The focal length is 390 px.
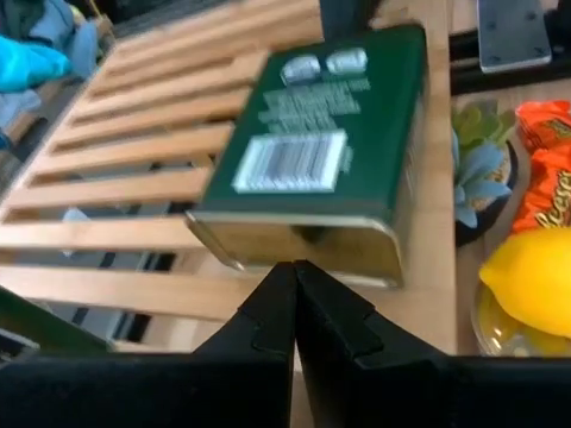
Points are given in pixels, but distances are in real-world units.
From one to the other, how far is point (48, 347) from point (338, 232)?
9.1 cm

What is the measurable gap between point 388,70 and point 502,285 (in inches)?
5.10

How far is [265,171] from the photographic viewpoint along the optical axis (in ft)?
0.339

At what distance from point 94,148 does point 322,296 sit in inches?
8.03

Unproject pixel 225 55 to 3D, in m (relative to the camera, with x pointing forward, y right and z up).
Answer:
(0.230, -0.036, 0.095)

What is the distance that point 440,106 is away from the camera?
0.136 metres

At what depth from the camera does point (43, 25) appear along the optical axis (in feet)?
2.933

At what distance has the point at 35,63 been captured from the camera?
0.849 m

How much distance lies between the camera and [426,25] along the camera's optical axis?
0.536 feet

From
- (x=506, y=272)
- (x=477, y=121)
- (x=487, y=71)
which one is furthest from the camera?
(x=487, y=71)

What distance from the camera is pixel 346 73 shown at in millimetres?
116

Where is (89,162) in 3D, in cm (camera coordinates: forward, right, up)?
(21.8, -11.6, 3.1)

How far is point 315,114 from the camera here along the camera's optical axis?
110mm

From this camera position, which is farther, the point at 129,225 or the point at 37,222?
the point at 37,222

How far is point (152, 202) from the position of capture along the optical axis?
0.599 feet

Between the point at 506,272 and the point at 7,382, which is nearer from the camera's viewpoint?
the point at 7,382

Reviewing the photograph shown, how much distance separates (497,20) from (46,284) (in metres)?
0.412

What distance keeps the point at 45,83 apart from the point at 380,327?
106.9cm

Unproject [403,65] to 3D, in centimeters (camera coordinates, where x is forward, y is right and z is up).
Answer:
(11.1, 3.3, 4.1)

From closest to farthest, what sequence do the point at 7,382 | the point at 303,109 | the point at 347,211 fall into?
1. the point at 7,382
2. the point at 347,211
3. the point at 303,109

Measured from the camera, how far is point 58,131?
0.258 m

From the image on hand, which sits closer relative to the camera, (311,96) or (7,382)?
(7,382)

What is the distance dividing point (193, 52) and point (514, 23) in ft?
0.933
